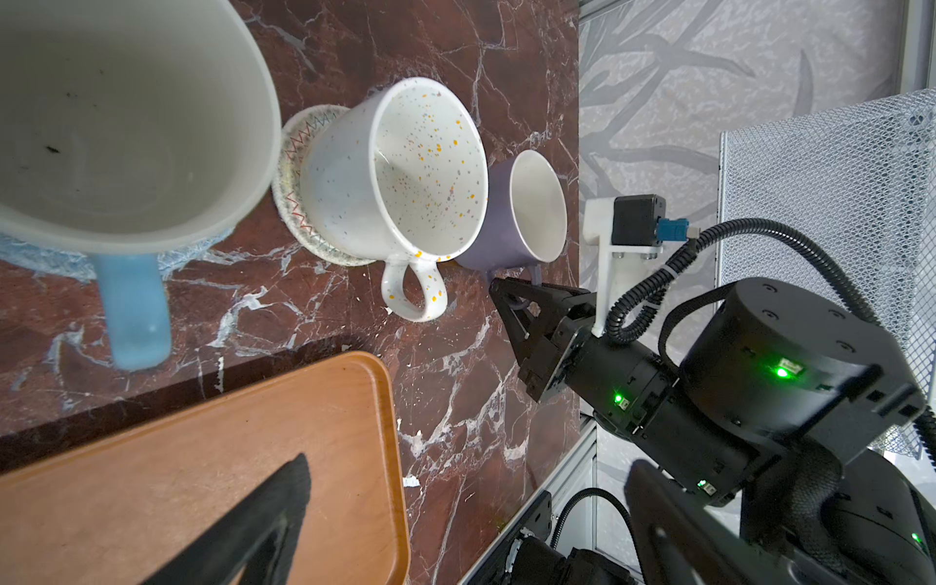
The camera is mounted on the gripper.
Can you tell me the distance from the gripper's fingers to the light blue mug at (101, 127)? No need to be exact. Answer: 22 cm
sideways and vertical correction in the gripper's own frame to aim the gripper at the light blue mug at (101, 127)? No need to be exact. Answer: left 17 cm, up 8 cm
